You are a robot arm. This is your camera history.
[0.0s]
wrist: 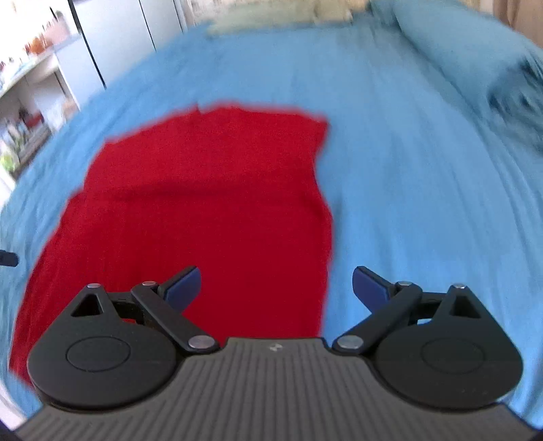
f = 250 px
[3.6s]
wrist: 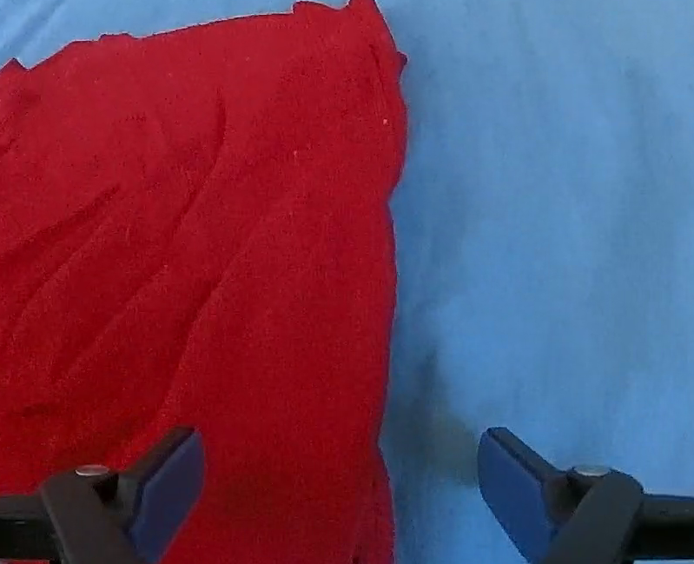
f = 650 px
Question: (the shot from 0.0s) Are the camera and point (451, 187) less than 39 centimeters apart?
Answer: Yes

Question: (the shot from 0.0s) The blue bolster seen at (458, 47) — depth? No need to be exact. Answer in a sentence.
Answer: The blue bolster seen at (458, 47) sits 34 centimeters from the camera.

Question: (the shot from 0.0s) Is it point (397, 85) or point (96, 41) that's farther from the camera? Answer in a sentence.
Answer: Checking point (397, 85) against point (96, 41), the farther from the camera turns out to be point (96, 41).

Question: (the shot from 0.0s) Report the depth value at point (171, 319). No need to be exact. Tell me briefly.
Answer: The range from the camera to point (171, 319) is 7 centimeters.

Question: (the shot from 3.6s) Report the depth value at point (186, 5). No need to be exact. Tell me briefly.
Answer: The camera's distance to point (186, 5) comes out to 35 centimeters.

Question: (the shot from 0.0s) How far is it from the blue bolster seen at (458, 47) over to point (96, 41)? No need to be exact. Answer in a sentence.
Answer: The estimated distance from point (96, 41) to the blue bolster seen at (458, 47) is 133 centimeters.

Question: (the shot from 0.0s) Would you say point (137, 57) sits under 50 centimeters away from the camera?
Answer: No

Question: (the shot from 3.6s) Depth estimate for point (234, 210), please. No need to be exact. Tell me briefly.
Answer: The camera's distance to point (234, 210) comes out to 20 centimeters.

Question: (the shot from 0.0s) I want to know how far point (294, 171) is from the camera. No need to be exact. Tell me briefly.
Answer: Point (294, 171) sits 29 centimeters from the camera.

